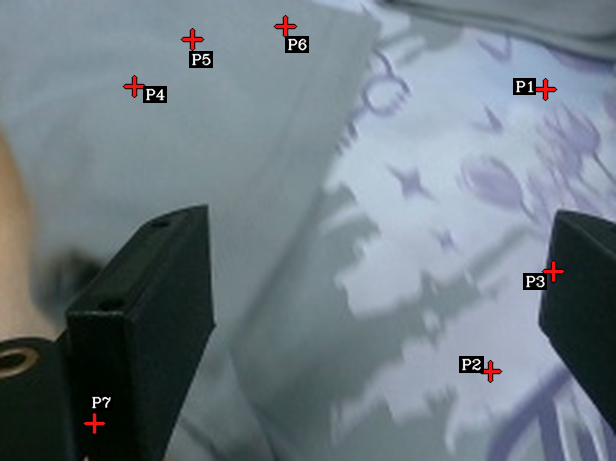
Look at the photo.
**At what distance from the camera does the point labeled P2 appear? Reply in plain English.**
Roughly 154mm from the viewpoint.

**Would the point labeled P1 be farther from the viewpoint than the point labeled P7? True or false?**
True

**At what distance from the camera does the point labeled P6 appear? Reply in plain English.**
Roughly 196mm.

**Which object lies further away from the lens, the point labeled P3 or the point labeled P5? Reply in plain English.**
The point labeled P5 lies farther out.

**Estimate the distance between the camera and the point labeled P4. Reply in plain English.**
The point labeled P4 sits about 168mm away.

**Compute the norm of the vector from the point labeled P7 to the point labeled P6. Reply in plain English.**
Looks like 160mm.

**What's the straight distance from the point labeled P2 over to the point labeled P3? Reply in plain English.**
Roughly 67mm.

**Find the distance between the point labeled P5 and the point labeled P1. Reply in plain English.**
Close to 134mm.

